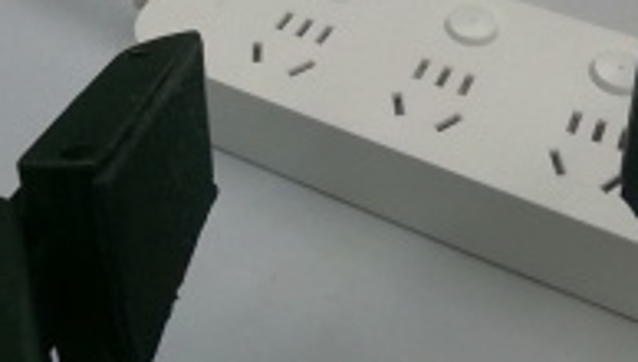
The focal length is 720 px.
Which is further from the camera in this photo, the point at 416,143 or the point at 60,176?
the point at 416,143

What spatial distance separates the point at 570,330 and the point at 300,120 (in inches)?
3.39

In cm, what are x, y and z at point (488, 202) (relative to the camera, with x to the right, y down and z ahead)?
(4.1, 0.5, 17.2)

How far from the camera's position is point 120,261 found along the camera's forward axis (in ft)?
0.262

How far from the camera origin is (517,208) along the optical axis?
6.65 inches

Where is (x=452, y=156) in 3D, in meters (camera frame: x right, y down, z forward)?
(0.033, -0.006, 0.173)

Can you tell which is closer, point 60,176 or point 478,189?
point 60,176

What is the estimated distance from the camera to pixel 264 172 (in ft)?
0.690

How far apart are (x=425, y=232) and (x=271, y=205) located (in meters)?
0.044

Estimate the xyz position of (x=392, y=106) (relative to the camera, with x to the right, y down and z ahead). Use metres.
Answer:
(0.019, -0.019, 0.183)

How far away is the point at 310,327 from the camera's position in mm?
182

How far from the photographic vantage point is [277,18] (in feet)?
0.666

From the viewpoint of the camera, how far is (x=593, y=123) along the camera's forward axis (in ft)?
0.583

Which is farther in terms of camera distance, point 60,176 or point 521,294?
point 521,294

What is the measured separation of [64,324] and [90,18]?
0.192m

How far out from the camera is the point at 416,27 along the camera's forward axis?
0.200 meters

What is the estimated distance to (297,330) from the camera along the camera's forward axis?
0.182m

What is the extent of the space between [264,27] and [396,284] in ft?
0.262

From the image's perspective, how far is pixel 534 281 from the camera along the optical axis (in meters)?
0.186

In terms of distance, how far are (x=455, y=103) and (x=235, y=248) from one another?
0.070 meters

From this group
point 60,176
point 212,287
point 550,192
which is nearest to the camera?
point 60,176

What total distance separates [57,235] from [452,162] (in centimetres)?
11.2

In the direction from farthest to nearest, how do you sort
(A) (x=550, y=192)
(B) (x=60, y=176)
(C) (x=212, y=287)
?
(C) (x=212, y=287), (A) (x=550, y=192), (B) (x=60, y=176)
